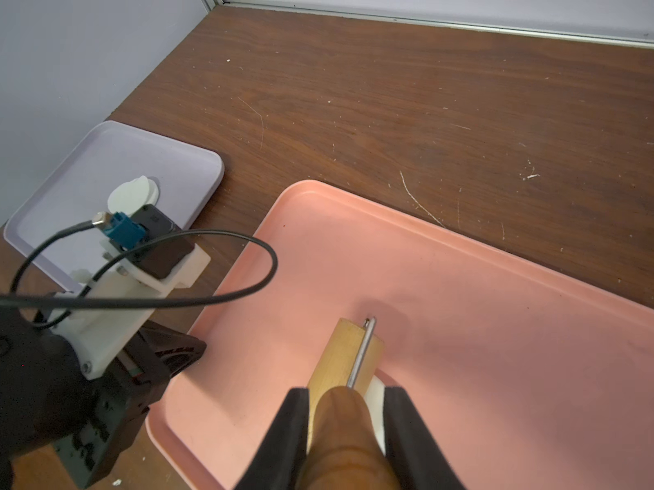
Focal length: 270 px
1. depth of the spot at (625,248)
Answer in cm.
approximately 22.7 cm
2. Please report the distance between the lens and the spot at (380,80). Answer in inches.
approximately 15.3 in
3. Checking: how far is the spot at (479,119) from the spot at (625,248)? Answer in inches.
approximately 7.2 in
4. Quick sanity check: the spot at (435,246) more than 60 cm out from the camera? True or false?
false
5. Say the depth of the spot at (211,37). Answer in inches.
approximately 21.7 in
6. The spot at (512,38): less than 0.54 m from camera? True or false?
true
